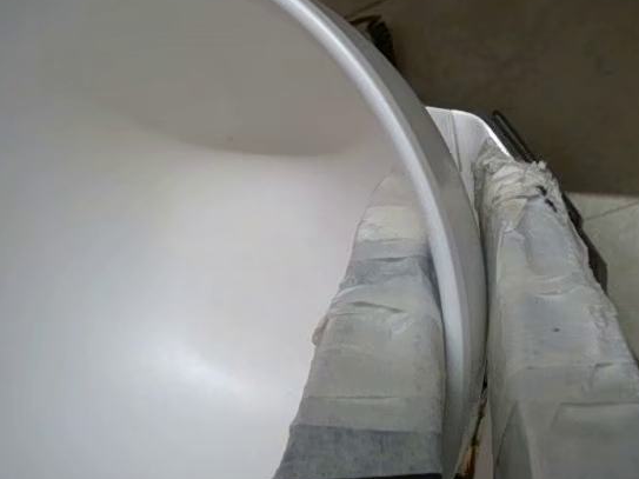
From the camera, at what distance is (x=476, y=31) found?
0.89 m

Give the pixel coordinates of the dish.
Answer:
(112, 265)

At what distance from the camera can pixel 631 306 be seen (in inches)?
32.96

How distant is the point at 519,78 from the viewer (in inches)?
34.41

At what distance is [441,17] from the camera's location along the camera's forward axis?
0.91m

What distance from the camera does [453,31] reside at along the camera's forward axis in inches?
35.55

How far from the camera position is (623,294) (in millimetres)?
841

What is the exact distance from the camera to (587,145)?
846 millimetres

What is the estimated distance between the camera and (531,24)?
861mm
